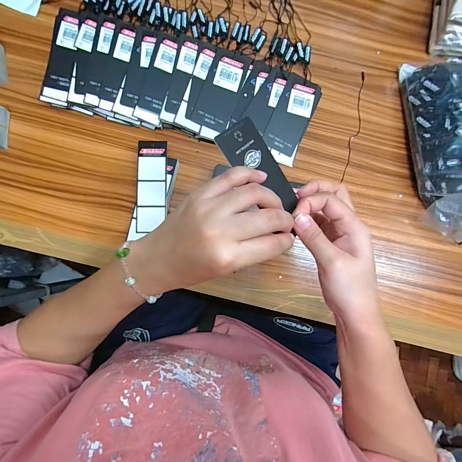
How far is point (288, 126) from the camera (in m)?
0.384
